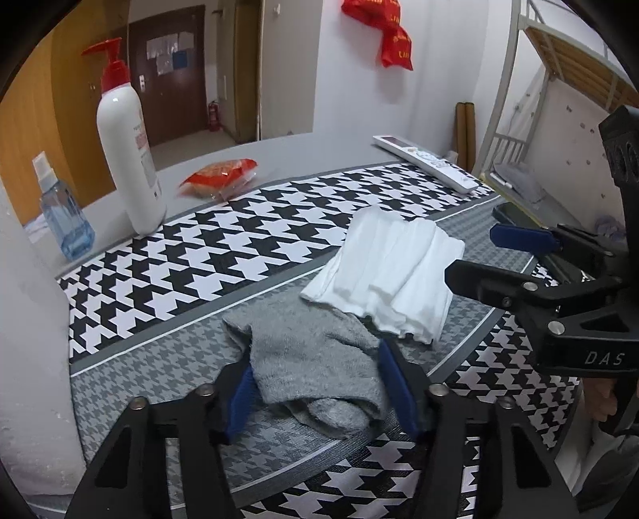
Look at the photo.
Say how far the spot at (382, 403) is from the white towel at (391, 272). 8.9 centimeters
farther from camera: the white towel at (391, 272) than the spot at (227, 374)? yes
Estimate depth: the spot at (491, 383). 12.4 centimeters
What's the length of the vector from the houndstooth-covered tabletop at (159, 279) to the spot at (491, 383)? 25.2 centimeters
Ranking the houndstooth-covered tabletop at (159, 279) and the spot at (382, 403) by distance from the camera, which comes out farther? the houndstooth-covered tabletop at (159, 279)
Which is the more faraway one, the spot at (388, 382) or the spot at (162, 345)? the spot at (162, 345)
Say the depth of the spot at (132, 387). 10.7 centimeters
